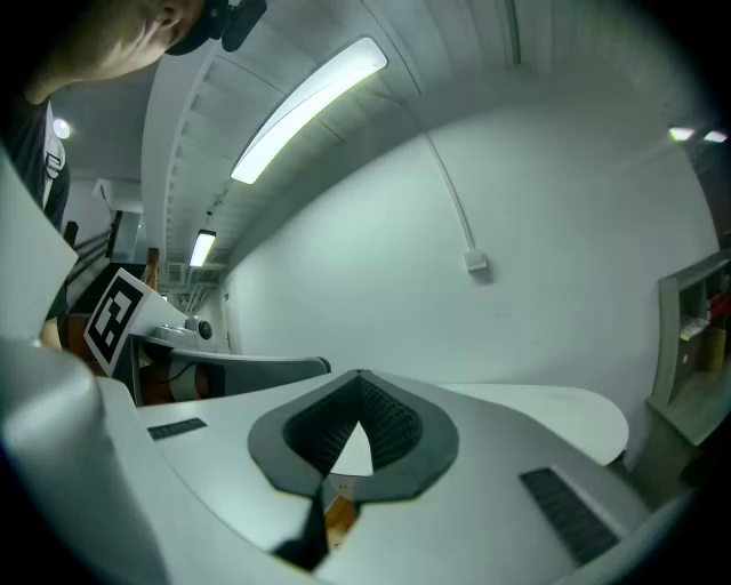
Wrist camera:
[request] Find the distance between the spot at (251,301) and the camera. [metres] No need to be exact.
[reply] It's roughly 2.14 m from the lens.
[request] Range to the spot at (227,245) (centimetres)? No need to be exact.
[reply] Around 267 cm.
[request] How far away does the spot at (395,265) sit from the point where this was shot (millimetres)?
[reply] Roughly 963 mm from the viewpoint.
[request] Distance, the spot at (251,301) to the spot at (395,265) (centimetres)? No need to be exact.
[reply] My estimate is 212 cm.
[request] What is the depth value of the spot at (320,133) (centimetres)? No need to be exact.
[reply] It's roughly 116 cm from the lens.
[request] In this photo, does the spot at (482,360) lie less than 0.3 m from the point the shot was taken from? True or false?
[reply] false
